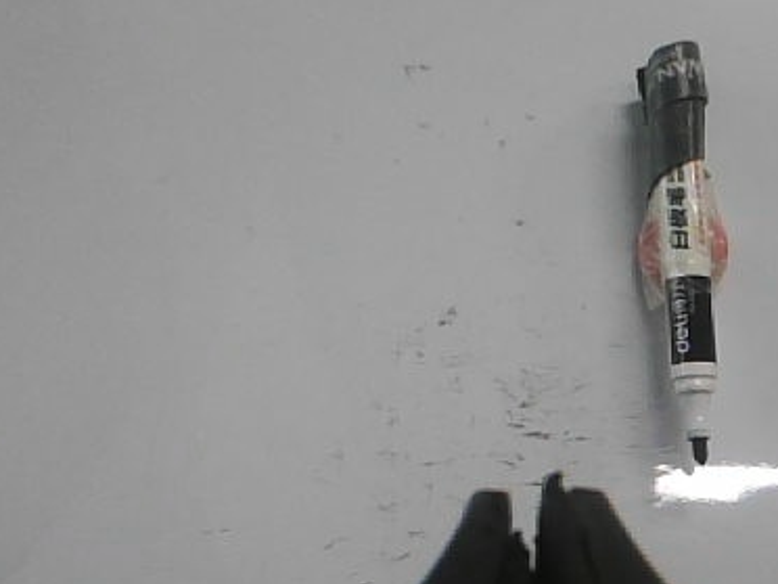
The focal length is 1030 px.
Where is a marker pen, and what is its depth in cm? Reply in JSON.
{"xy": [684, 271], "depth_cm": 32.3}
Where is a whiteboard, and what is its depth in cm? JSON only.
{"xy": [147, 189], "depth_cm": 36.3}
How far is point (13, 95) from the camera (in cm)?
37.3
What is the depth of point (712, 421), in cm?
33.7
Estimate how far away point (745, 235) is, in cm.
35.0
